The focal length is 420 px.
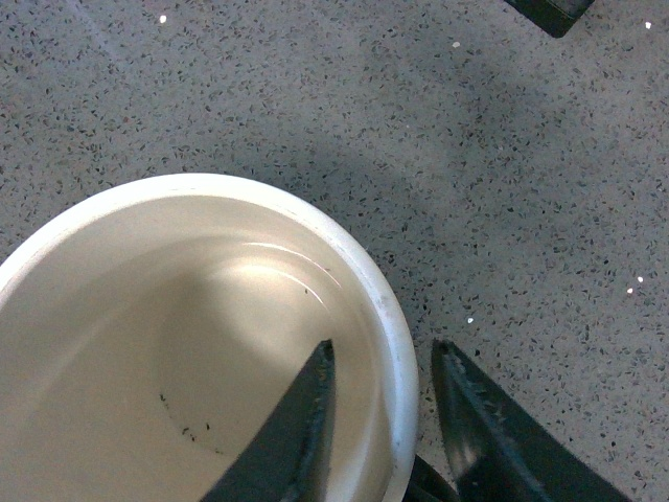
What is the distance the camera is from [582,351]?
173 mm

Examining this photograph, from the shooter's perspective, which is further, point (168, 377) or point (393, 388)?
point (168, 377)

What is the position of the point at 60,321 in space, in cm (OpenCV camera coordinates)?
(-6.8, 1.6, 10.3)

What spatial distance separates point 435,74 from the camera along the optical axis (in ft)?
0.623

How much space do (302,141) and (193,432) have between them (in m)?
0.125

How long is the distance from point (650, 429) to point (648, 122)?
0.135 meters

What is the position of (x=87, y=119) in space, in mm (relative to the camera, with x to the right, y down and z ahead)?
(-108, -59, 180)

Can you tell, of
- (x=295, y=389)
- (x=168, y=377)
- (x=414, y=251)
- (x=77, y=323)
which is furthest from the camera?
(x=414, y=251)

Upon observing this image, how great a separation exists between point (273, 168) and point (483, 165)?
92 millimetres

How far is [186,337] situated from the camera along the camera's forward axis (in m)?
0.162

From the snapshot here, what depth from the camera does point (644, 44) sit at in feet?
0.645

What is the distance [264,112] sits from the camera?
18.4 cm

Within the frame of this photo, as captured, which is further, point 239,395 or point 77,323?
point 239,395

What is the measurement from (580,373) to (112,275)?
0.178m

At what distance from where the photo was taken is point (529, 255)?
0.585 ft

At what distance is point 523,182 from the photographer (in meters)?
0.184

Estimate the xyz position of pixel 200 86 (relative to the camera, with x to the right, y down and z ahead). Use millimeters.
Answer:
(-60, -76, 184)

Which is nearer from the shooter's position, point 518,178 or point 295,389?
point 295,389

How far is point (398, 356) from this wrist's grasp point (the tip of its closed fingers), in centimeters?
1.3

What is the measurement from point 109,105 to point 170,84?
0.028 meters

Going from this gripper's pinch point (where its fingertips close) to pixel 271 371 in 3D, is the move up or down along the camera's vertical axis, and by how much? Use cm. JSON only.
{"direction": "down", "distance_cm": 2.3}

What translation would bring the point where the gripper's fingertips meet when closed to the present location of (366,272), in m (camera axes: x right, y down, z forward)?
(-0.001, -0.019, -0.009)

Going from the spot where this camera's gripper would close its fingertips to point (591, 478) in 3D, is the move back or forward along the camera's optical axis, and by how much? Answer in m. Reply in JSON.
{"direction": "back", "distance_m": 0.037}

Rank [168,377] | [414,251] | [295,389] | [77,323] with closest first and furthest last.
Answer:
[295,389], [77,323], [168,377], [414,251]

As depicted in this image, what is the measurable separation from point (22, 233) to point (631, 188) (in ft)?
0.867

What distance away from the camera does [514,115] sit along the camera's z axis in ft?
0.618

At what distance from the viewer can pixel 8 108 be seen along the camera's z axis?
179 mm
